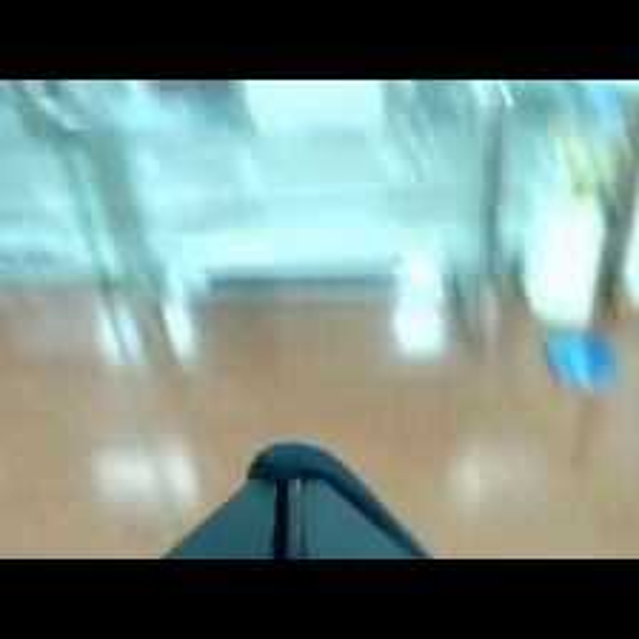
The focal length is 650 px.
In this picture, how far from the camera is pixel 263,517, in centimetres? 15.3
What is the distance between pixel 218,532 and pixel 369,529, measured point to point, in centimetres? 3.4
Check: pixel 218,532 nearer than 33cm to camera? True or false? True
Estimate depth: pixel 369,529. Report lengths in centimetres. 14.6
